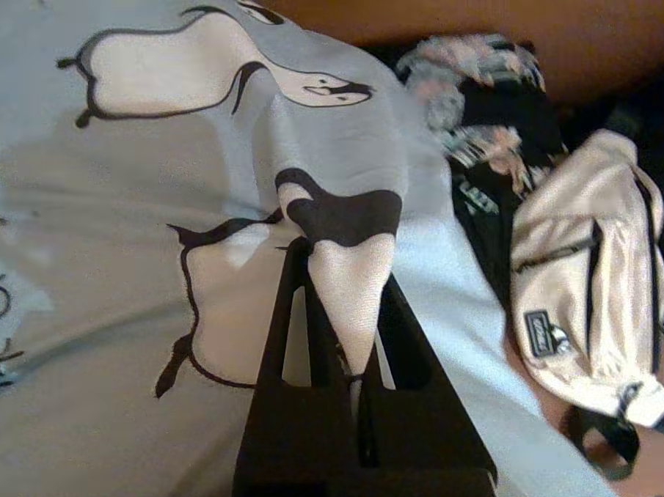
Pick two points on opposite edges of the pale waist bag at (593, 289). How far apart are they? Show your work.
Physical span ≈ 34.2 cm
Edge pixels: (566, 159), (631, 467)
Span in pixels = √((631 − 566)² + (467 − 159)²) = 315 px
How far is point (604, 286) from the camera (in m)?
0.446
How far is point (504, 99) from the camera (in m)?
0.477
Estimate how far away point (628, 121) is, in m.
0.498
